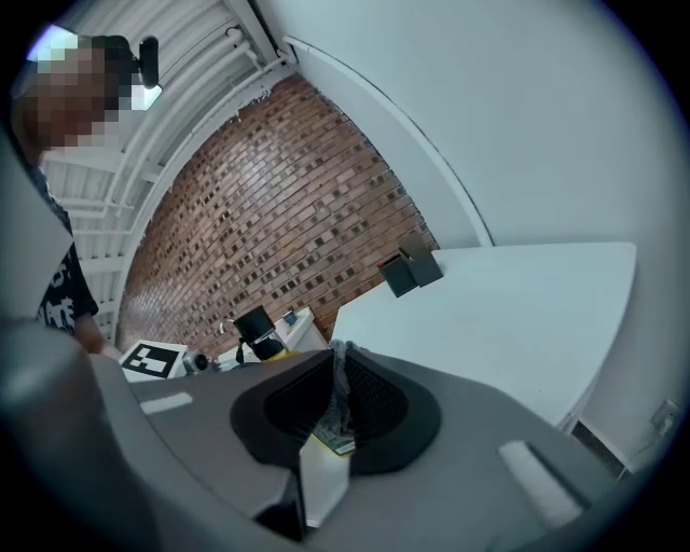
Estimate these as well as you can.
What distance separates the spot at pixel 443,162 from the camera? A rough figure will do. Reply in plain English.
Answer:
It's 40 centimeters away.
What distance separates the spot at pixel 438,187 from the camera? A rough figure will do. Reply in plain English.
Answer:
It's 51 centimeters away.
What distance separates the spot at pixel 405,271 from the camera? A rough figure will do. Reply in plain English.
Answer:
It's 50 centimeters away.
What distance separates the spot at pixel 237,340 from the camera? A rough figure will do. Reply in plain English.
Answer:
It's 103 centimeters away.
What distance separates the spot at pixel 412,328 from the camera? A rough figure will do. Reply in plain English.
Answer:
It's 32 centimeters away.
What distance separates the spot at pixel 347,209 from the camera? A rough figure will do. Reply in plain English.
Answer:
It's 84 centimeters away.
